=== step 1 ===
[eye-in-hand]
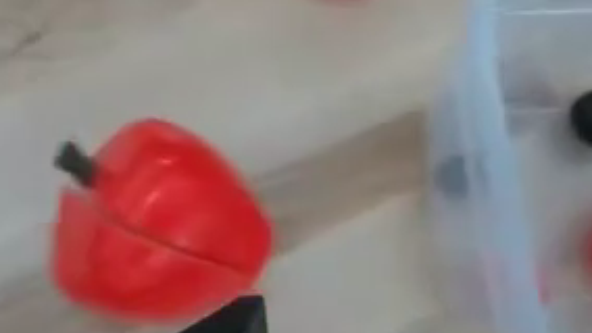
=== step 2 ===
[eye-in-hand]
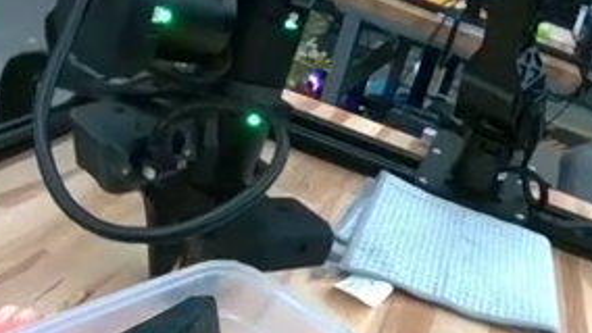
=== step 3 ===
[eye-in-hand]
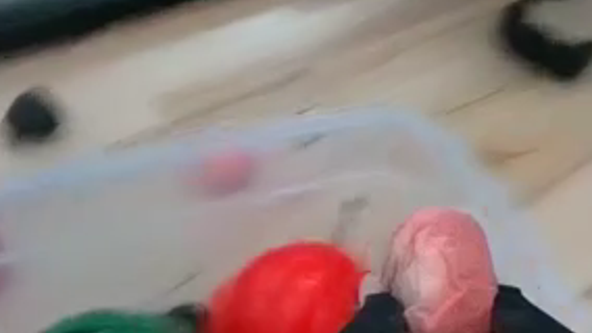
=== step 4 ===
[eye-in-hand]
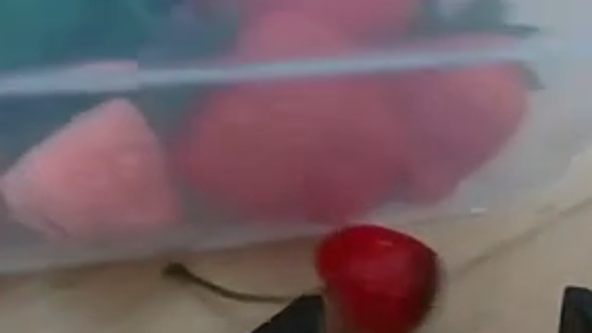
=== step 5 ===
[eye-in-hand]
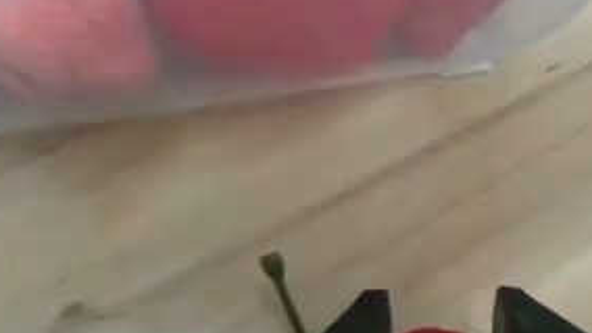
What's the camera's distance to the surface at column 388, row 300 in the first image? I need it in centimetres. 23.6 cm
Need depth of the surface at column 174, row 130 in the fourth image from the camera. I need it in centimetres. 9.4 cm
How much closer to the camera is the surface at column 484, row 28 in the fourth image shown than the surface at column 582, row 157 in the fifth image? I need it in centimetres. 4.9 cm
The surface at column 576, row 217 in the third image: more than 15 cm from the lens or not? Yes
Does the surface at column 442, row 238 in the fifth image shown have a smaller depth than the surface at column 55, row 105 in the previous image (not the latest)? No
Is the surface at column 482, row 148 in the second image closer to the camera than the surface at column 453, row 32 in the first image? No
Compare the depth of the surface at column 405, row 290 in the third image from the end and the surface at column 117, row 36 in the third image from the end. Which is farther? The surface at column 117, row 36 in the third image from the end
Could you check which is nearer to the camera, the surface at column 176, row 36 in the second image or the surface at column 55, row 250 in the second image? The surface at column 176, row 36 in the second image
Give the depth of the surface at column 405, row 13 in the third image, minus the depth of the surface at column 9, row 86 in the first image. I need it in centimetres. 21.4 cm
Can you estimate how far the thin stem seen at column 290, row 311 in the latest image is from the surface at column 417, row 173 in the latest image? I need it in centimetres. 3.6 cm
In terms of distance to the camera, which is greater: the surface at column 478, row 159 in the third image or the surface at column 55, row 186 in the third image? The surface at column 478, row 159 in the third image
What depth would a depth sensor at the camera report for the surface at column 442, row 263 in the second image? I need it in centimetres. 56.8 cm
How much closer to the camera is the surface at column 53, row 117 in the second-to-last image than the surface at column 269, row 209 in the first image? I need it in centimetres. 15.0 cm
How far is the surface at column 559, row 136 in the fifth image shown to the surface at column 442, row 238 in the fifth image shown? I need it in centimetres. 3.6 cm
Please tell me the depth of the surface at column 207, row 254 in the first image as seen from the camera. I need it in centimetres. 18.6 cm
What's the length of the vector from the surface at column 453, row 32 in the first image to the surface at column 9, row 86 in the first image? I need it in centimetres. 16.1 cm
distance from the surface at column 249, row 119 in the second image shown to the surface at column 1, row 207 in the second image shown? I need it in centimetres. 22.6 cm
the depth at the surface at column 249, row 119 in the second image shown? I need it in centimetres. 36.9 cm
